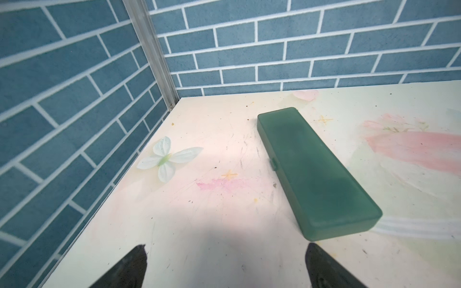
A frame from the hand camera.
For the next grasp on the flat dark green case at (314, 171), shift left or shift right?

My answer: right.

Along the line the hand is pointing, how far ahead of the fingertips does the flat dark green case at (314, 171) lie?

9.6cm more.

